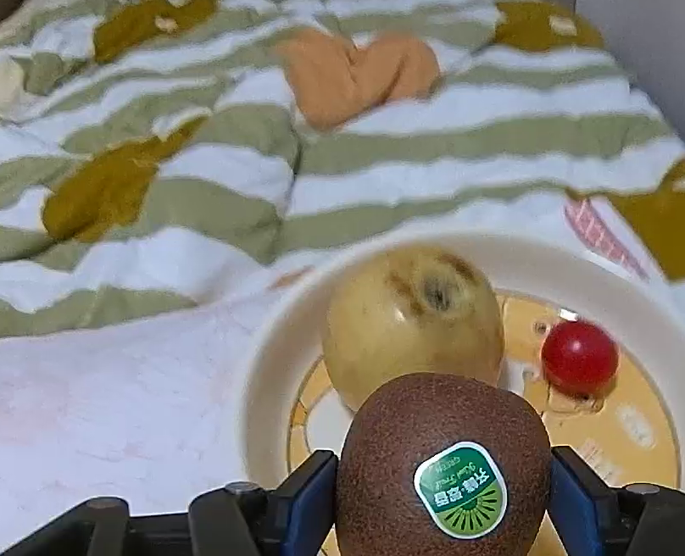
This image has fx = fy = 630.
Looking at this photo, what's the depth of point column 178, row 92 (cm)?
That's 80.1 cm.

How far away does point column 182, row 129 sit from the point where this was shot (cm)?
Point column 182, row 129 sits about 74.8 cm away.

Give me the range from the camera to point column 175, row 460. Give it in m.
Estimated at 0.252 m.

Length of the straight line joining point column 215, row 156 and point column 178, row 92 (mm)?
That's roughly 214 mm.

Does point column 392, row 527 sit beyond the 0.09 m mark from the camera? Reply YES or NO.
YES

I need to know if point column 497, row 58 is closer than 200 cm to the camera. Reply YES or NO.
YES

